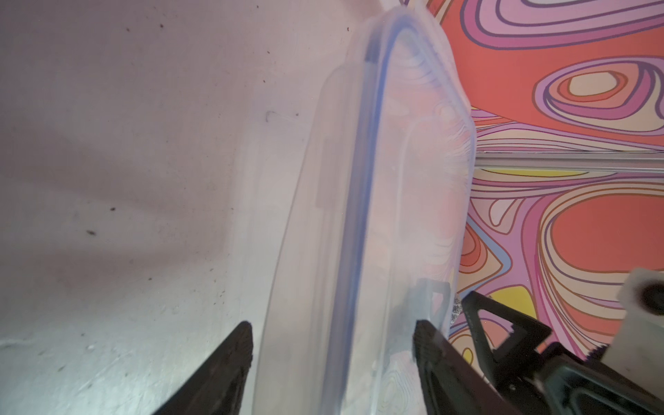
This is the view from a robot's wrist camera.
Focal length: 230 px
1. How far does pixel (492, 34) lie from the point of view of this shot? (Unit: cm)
About 29.8 cm
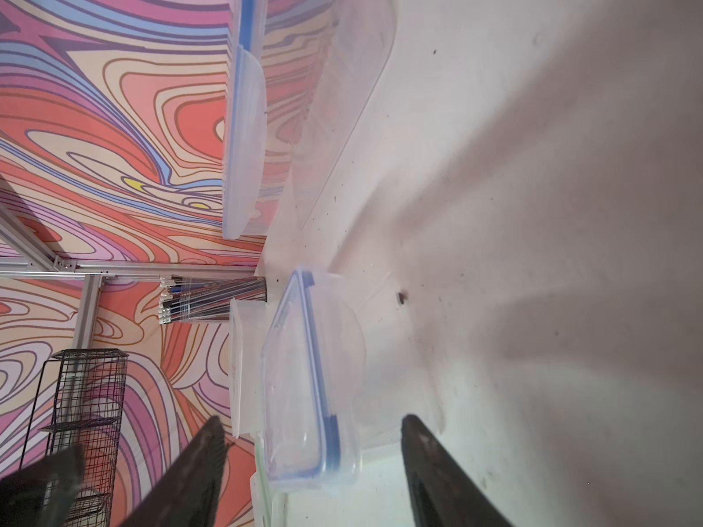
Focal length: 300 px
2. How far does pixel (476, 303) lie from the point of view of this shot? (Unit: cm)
About 12.0 cm
